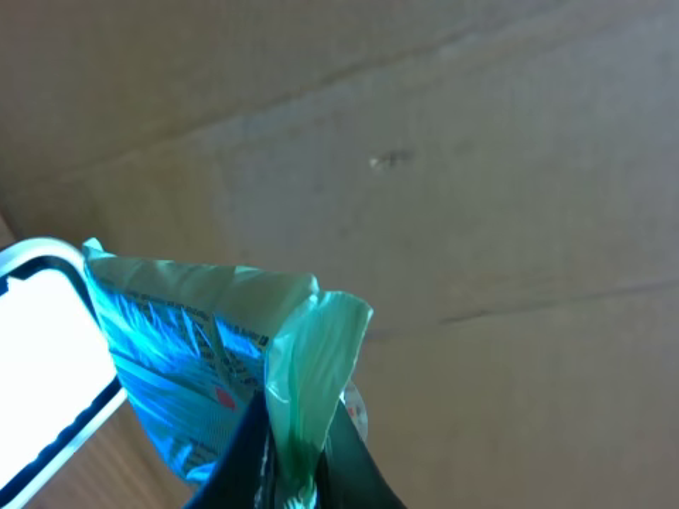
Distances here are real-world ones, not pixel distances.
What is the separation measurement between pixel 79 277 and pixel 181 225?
8.4cm

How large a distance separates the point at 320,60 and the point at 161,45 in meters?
0.08

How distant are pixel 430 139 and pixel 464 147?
17mm

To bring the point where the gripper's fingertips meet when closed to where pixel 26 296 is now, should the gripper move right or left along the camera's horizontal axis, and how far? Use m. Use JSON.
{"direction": "left", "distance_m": 0.116}

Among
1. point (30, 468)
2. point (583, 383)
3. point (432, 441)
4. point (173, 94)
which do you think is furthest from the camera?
point (432, 441)

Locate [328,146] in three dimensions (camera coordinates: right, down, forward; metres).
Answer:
(-0.006, -0.057, 0.242)

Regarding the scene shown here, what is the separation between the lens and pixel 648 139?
8.82 inches

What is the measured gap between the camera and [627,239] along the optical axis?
245mm

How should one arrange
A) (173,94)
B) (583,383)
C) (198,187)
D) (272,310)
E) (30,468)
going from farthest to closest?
(583,383)
(198,187)
(173,94)
(30,468)
(272,310)

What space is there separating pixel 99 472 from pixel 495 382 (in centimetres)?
25.4

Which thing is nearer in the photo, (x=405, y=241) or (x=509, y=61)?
(x=509, y=61)

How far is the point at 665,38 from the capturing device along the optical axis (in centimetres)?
20.7

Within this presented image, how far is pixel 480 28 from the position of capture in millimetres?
213

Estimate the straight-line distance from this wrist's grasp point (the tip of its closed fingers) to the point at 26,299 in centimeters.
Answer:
14.0

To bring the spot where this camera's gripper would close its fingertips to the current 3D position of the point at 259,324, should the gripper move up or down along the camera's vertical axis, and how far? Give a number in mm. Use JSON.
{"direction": "up", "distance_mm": 20}

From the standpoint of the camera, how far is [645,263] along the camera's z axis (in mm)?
248

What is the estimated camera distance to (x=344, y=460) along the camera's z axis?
0.07 meters

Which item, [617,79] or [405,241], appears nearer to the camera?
[617,79]

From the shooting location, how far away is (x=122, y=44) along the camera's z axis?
0.23 metres

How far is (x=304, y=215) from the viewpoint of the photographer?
259 mm

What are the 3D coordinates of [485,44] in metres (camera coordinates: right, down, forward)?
(0.066, -0.096, 0.215)

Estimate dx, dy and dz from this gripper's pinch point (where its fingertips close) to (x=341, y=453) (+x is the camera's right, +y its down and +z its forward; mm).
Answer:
(10, -5, -26)

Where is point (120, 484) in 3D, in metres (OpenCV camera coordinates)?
(-0.145, 0.153, 0.291)

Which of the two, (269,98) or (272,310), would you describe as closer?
(272,310)

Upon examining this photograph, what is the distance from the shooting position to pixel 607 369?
276 mm

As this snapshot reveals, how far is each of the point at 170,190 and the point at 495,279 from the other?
19.2cm

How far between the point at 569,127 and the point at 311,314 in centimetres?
19.0
